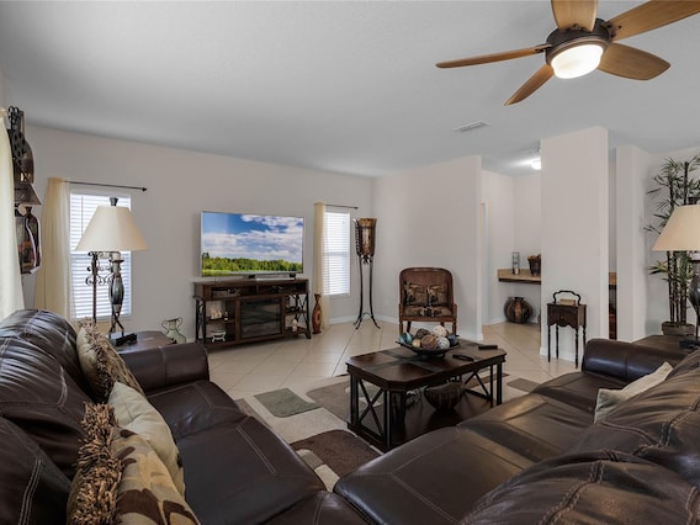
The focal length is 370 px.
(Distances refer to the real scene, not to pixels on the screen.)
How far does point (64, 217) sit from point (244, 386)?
262cm

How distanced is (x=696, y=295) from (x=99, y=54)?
432 cm

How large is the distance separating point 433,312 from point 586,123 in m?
2.73

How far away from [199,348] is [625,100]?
3912 millimetres

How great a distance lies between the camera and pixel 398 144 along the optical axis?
4.52m

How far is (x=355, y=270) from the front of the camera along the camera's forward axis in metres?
6.52

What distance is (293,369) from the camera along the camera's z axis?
3893 millimetres

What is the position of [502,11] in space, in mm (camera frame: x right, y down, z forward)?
(833, -1369, 2022)

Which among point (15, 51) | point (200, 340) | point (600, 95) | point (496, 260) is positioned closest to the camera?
point (15, 51)

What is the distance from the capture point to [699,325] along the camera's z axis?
250 cm

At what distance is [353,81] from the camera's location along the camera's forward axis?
2.82 metres

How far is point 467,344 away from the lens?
2942 mm

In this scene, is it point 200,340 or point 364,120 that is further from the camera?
point 200,340

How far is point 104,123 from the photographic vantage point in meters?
3.76

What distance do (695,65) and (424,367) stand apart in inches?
112

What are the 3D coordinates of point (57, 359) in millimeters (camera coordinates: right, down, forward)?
(-1006, 333, 1284)

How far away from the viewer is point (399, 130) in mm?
3963

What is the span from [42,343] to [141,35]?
1.90 metres

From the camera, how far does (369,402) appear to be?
2.52 meters

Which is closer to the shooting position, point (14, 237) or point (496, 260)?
point (14, 237)

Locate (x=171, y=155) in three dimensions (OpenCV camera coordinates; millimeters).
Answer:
(-2242, -1343, 4696)

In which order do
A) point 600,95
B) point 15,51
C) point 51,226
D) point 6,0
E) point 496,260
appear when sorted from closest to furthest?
1. point 6,0
2. point 15,51
3. point 600,95
4. point 51,226
5. point 496,260

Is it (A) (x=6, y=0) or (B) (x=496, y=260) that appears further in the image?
(B) (x=496, y=260)
